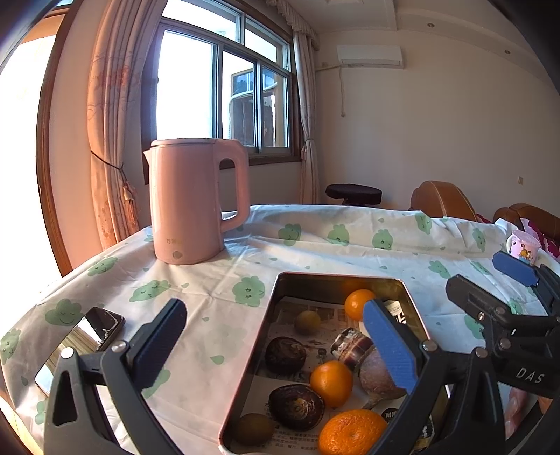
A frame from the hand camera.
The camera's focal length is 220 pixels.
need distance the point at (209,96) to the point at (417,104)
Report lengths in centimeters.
218.7 cm

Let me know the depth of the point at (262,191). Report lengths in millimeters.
1798 mm

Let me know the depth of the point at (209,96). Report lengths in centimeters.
120.2 cm

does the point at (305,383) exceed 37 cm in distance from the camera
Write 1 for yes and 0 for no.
0

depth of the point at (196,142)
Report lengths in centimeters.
30.0 cm

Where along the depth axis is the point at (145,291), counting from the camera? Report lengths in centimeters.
26.8 cm

